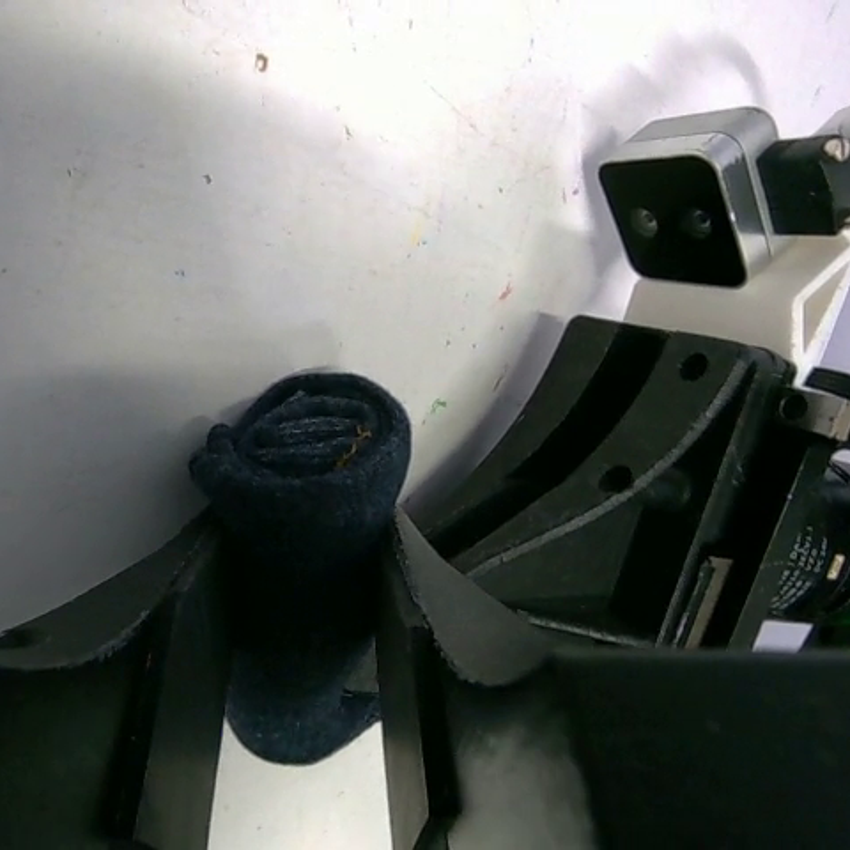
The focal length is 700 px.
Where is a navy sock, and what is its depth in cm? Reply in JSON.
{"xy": [303, 479], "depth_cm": 12.5}
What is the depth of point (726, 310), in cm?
18.6
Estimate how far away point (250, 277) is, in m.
0.14
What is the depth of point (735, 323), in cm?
18.3
